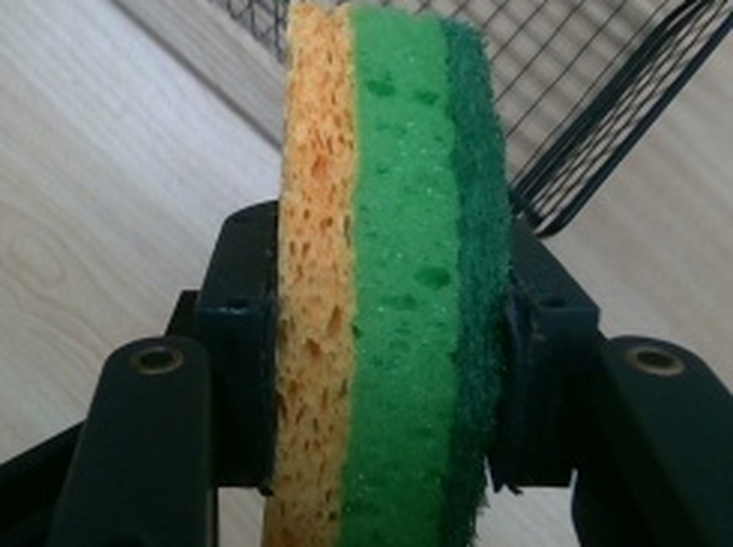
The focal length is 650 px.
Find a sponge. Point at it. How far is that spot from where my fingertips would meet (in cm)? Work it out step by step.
Where the fingertips would meet: at (364, 249), depth ≈ 11.2 cm
Sponge: at (396, 192), depth ≈ 7.8 cm
Forward = object depth - fingertip depth = 7.8 - 11.2 = -3.4 cm
Right of the fingertips ≈ 0.1 cm
Down from the fingertips ≈ -0.9 cm
Straight-line distance = sqrt(forward^2 + right^2 + down^2) = sqrt((-3.4)^2 + 0.1^2 + (-0.9)^2) = 3.5 cm
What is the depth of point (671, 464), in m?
0.055
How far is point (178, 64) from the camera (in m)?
0.265
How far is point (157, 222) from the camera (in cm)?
25.1
